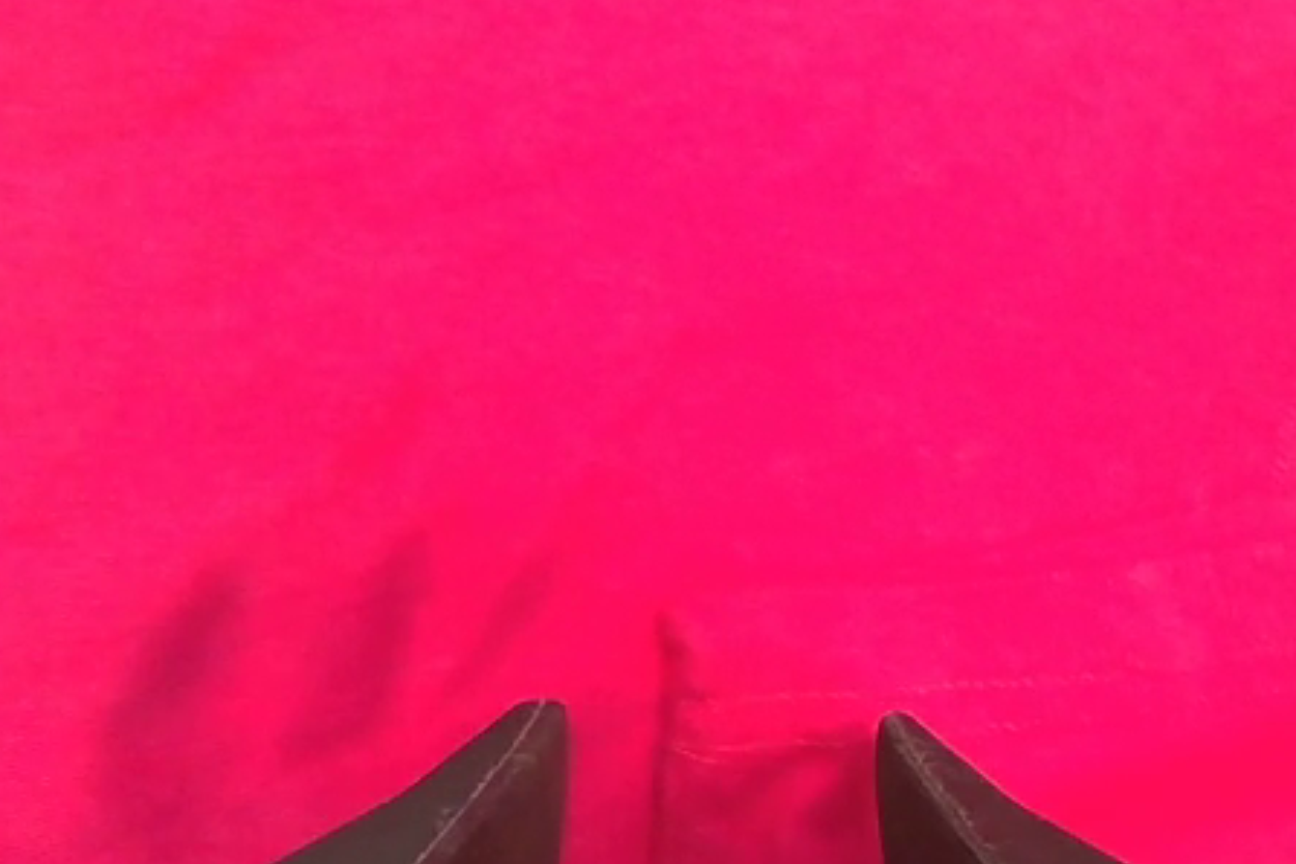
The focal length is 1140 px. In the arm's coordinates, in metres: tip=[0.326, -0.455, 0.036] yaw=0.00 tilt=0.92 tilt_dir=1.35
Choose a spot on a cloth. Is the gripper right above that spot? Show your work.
Cloth: at (1071, 329)
Spot straight below the gripper: (697, 731)
Offset right in the picture ≈ 0.054 m
Offset up in the picture ≈ 0.059 m
Picture right, in the arm's axes = (cos(yaw), sin(yaw)) = (cos(0.00), sin(0.00)) = (1.000, 0.000)
Picture up, in the arm's axes = (-sin(yaw), cos(yaw)) = (0.000, 1.000)
Move = offset right × picture right + offset up × picture up = 0.054 × (1.000, 0.000) + 0.059 × (0.000, 1.000) = (0.054, 0.059) m
Goal = tip + move = (0.326, -0.455) + (0.054, 0.059) = (0.380, -0.396) m
Length of the move = √(0.054² + 0.059²) = 0.080 m
Lined up (within 0.02 m)? 0.080 ≥ 0.02, so no
